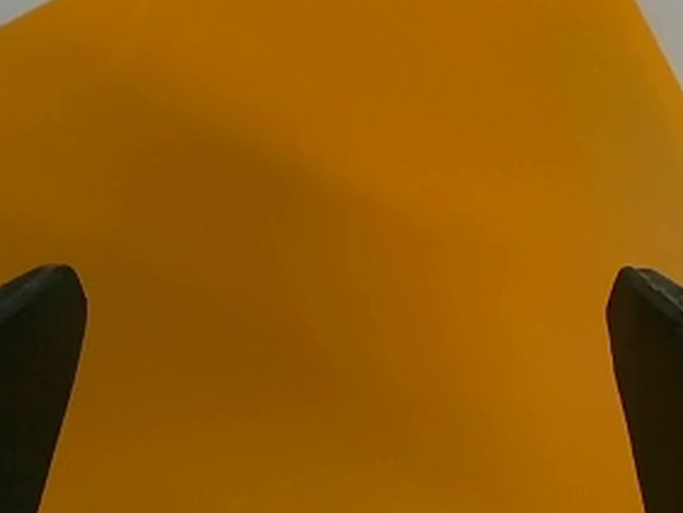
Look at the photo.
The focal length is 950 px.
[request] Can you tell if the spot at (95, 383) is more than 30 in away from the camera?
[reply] no
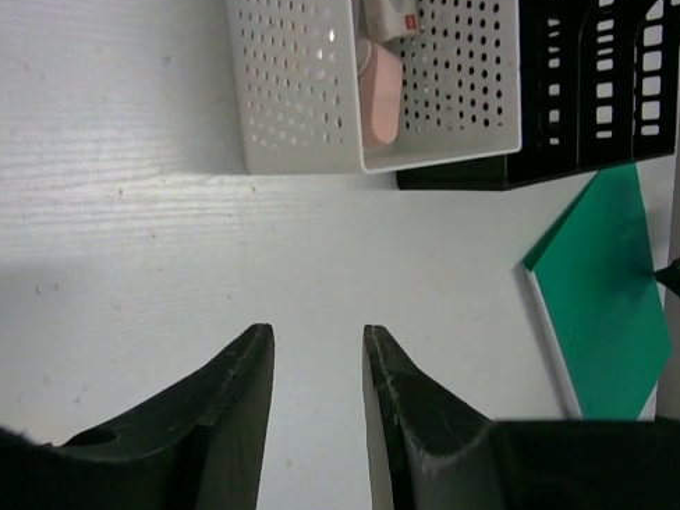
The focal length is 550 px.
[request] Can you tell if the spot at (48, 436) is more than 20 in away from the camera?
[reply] no
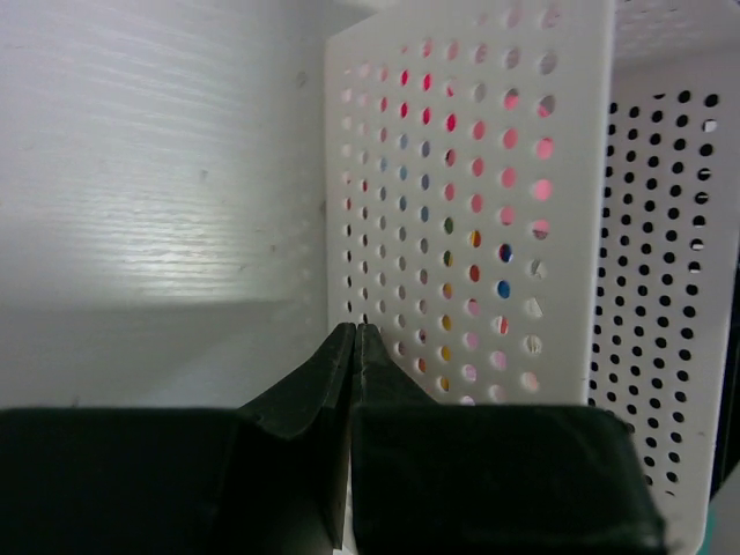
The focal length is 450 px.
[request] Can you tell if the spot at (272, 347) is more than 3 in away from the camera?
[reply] yes
